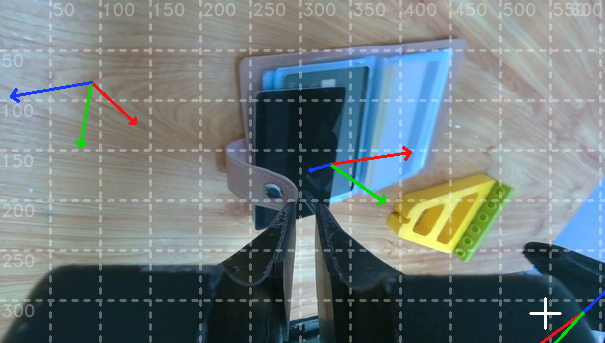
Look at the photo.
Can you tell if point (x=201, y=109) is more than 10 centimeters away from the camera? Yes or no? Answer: yes
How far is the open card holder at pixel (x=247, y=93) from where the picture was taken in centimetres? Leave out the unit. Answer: 15.1
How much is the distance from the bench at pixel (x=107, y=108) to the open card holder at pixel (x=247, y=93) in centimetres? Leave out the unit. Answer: 6.0
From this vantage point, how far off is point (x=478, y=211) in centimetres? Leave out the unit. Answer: 33.3
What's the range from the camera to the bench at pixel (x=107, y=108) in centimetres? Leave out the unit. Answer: 12.7
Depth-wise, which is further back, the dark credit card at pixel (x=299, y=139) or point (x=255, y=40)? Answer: dark credit card at pixel (x=299, y=139)
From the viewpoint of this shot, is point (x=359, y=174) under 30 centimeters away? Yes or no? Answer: yes
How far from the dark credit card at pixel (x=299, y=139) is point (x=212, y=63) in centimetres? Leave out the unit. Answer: 5.8
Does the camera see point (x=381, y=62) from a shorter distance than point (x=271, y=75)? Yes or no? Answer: no
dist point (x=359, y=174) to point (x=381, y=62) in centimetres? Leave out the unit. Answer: 7.5
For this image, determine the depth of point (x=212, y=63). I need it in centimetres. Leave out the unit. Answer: 14.0
